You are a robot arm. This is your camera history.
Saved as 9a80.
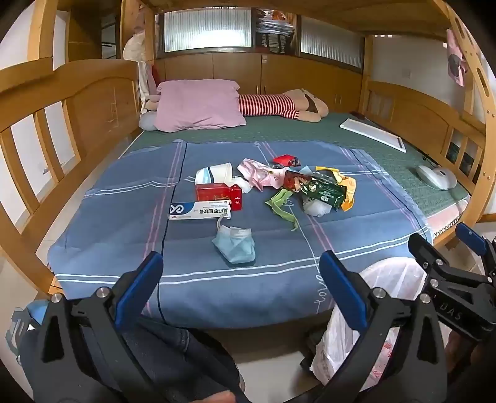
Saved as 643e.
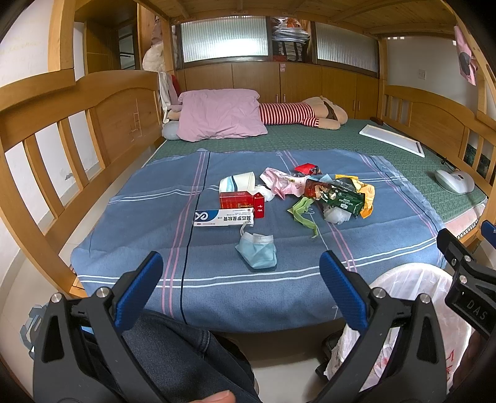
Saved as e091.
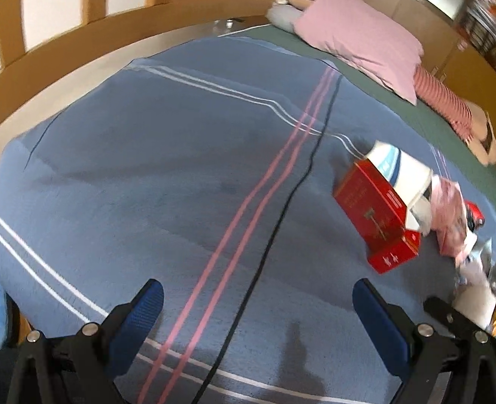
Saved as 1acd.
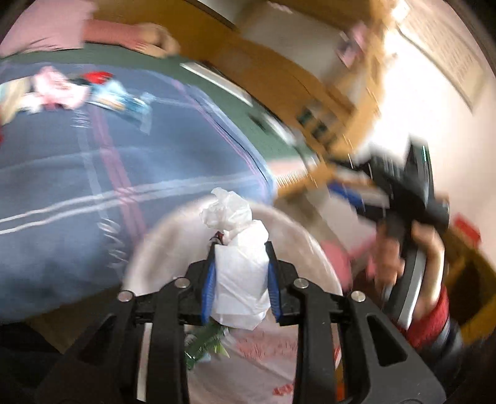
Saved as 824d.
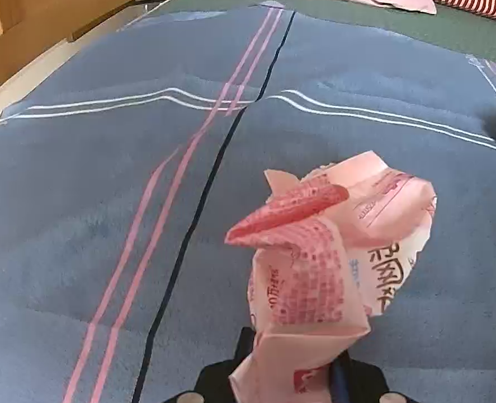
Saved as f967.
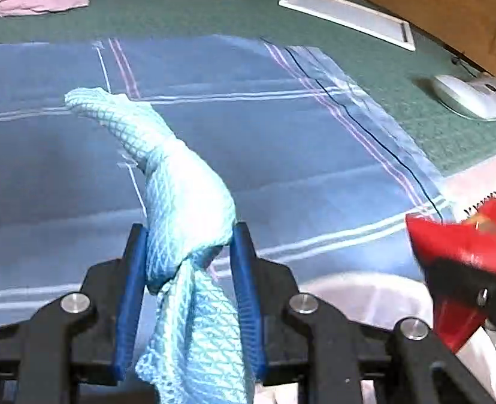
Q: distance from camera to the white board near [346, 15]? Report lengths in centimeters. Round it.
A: 119 cm from the camera.
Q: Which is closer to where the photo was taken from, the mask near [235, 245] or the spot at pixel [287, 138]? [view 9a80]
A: Looks like the mask near [235, 245].
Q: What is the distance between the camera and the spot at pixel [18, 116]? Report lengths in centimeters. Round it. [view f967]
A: I'd say 45 cm.
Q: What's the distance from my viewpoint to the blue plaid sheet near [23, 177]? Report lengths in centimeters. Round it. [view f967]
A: 38 cm from the camera.
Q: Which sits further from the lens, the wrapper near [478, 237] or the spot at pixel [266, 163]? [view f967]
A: The spot at pixel [266, 163], I'd say.
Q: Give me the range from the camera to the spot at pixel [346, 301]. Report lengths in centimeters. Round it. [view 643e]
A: 7 cm, roughly.
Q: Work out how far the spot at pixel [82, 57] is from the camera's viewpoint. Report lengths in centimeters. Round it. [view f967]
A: Close to 61 cm.
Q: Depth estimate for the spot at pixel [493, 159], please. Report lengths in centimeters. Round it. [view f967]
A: Somewhere near 67 cm.
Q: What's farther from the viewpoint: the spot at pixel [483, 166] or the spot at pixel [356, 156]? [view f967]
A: The spot at pixel [483, 166] lies farther out.
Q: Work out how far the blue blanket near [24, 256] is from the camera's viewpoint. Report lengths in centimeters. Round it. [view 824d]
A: Roughly 20 cm.
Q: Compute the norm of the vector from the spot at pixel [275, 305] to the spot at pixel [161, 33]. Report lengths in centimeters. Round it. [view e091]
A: Straight line: 51 cm.
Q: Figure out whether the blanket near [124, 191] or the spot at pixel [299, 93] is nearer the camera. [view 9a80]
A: That's the blanket near [124, 191].
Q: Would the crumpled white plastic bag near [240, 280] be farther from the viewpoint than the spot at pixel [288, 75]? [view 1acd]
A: Nope
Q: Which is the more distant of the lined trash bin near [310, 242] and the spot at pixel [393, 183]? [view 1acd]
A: My answer is the lined trash bin near [310, 242].
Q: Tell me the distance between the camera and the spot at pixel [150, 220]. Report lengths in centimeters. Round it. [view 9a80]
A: 40 cm, roughly.
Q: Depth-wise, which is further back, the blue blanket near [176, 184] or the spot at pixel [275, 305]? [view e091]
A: The blue blanket near [176, 184], I'd say.
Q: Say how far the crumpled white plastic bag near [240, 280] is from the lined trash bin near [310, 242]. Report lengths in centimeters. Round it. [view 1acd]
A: Close to 20 cm.
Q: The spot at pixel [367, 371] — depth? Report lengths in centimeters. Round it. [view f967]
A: 8 cm.
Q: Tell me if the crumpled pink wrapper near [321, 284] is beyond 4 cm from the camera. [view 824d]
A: Yep
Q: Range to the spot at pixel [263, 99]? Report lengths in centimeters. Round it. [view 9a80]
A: Roughly 114 cm from the viewpoint.
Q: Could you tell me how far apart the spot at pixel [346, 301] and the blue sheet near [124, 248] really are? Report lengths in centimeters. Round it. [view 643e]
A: I'd say 45 cm.
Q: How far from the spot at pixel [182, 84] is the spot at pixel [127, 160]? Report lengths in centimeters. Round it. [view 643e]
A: 99 cm
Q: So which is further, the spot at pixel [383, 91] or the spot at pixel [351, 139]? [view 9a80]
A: the spot at pixel [383, 91]
